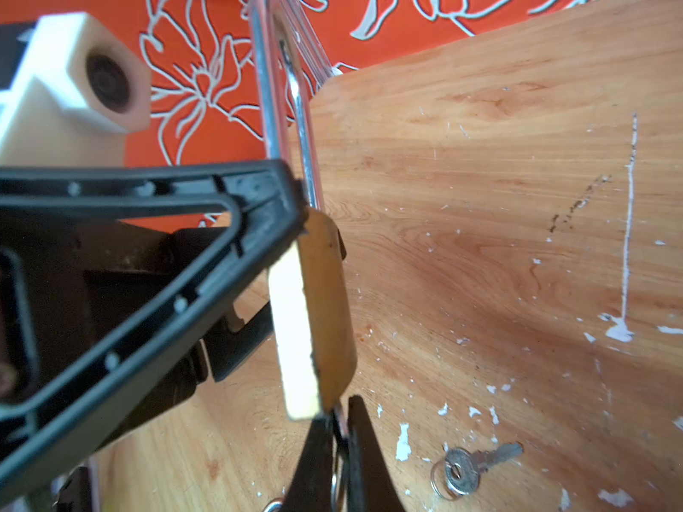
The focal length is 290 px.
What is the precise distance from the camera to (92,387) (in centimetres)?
5.7

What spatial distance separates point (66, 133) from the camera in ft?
0.346

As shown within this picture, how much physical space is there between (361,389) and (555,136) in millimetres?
264

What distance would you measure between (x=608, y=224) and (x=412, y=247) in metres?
0.139

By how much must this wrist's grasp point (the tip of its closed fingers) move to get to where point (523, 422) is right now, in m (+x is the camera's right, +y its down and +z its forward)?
(0.104, 0.040, 0.070)

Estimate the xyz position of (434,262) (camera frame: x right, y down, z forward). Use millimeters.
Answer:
(81, 5, 250)

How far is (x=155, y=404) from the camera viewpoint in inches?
3.84

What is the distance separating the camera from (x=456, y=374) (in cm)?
19.6

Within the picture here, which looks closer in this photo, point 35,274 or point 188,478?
point 35,274

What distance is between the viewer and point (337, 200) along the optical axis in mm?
377

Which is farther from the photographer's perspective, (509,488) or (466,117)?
(466,117)

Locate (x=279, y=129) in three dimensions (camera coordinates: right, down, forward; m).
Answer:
(-0.016, -0.030, 0.072)

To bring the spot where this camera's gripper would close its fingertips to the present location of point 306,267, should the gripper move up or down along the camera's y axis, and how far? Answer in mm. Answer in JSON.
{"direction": "up", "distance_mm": 45}

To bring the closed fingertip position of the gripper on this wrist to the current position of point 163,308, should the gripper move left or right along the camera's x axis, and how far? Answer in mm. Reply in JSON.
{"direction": "left", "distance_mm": 36}

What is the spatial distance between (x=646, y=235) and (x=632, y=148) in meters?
0.075

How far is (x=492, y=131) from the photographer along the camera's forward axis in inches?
11.67

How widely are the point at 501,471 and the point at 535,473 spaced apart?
0.016m

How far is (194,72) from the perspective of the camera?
51.9cm

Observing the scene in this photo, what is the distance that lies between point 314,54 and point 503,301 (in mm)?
663

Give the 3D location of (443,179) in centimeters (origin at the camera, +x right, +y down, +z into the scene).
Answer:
(10.6, -7.5, 29.7)

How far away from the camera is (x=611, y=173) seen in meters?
0.211

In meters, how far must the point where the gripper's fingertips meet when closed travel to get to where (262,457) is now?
0.188

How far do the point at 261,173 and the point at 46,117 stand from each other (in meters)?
0.099

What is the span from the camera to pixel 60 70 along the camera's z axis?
0.314 ft

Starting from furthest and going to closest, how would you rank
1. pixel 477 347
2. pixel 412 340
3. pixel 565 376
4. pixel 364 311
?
pixel 364 311, pixel 412 340, pixel 477 347, pixel 565 376

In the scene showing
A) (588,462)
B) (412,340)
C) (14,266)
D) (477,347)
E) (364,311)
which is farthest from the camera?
(364,311)

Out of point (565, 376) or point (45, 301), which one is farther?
point (565, 376)
